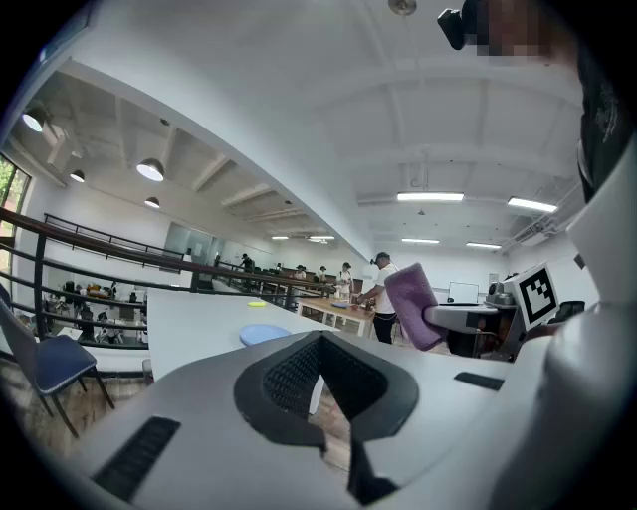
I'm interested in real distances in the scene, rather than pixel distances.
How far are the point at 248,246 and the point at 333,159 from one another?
5.182 meters

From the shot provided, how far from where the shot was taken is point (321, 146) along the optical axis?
2.472m

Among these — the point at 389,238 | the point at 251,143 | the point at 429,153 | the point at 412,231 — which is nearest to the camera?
the point at 251,143

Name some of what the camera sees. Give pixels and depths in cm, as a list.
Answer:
- cloth (412, 304): 18.9 cm
- plate (263, 335): 66.9 cm

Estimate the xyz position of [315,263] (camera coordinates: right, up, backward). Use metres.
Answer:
(-0.119, -0.215, -6.602)

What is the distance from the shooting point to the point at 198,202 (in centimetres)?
536.5

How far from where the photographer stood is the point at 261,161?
4.920ft

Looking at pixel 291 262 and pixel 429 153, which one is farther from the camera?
pixel 291 262

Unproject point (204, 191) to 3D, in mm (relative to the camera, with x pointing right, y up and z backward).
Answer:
(-4788, 2838, -5201)

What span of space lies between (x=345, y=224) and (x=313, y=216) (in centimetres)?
127.5

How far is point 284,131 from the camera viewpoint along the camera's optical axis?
1.705 metres

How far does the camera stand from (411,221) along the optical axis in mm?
4519

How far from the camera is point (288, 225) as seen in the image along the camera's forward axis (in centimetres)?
687.9

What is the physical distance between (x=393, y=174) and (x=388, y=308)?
2909 millimetres

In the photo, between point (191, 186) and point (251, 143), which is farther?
point (191, 186)

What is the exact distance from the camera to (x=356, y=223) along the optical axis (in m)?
4.375

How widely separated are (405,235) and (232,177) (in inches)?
266.72

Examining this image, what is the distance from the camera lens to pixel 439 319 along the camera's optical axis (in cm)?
15.3
